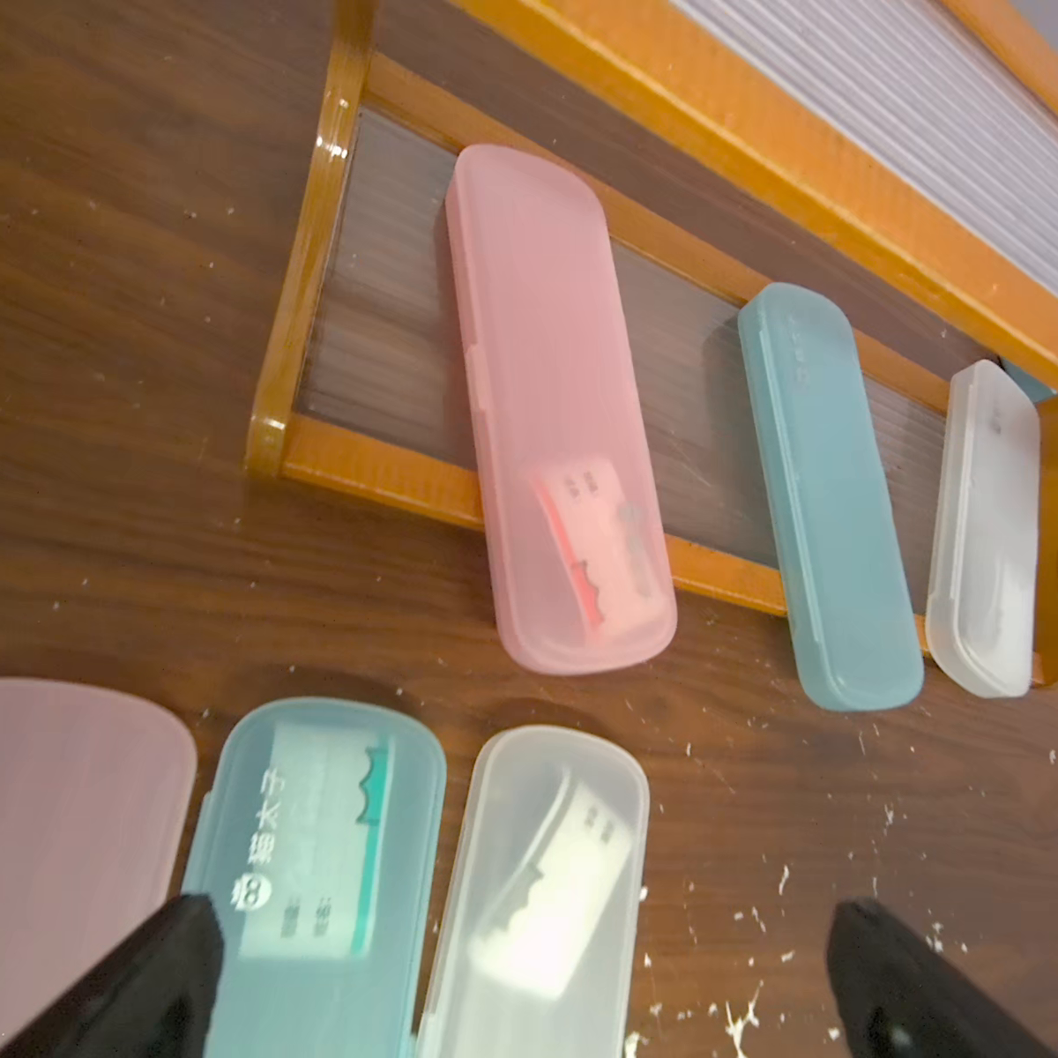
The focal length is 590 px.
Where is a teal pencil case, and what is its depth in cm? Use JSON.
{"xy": [826, 482], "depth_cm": 31.3}
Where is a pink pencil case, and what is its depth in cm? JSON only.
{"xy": [579, 567], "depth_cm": 23.2}
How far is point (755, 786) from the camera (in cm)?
29.8
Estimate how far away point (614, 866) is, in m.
0.24
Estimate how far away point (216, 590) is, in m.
0.21
